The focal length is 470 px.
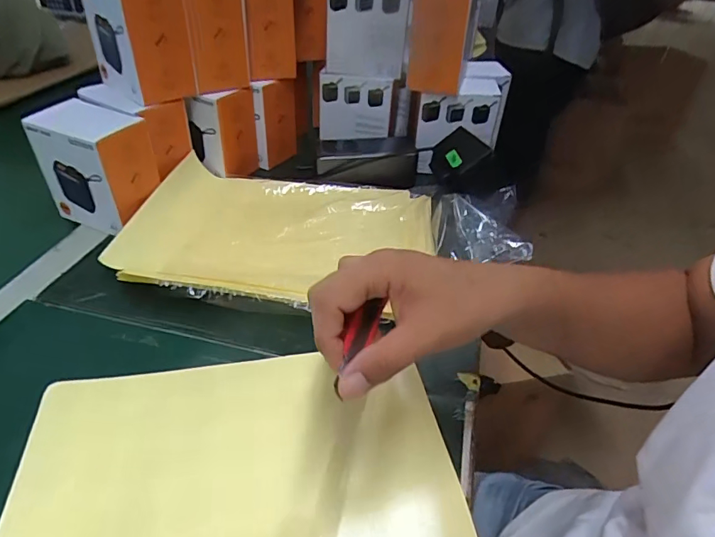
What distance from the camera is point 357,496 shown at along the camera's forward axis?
1.006 ft

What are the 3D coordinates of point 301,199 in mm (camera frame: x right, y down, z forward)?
(-65, -81, 552)

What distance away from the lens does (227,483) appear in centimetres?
31.2

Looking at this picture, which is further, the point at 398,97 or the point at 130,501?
the point at 398,97

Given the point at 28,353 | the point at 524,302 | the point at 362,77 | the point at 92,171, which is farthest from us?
the point at 362,77

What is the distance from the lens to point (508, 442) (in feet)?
3.781

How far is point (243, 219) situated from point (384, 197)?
0.550 ft

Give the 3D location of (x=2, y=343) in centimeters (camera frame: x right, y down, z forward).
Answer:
(-28.6, 6.0, 37.8)

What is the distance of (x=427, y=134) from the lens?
60.8cm

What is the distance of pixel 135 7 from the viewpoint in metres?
0.431

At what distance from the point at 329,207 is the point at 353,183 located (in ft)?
0.186

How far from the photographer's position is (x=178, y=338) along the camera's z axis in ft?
1.313

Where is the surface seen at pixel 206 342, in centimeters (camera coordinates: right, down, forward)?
(-12.8, 6.3, 39.8)

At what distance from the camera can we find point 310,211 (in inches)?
21.21

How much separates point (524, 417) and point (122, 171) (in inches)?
40.55

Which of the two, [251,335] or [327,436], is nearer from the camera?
[327,436]

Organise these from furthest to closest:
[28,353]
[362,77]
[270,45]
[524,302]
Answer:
[362,77] > [270,45] > [28,353] > [524,302]

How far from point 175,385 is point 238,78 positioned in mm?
368

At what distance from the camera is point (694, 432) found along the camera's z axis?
0.270m

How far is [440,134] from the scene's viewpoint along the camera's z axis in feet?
1.984

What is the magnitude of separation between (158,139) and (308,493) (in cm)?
40.7

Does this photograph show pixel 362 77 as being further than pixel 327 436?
Yes

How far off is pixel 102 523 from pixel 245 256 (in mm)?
251
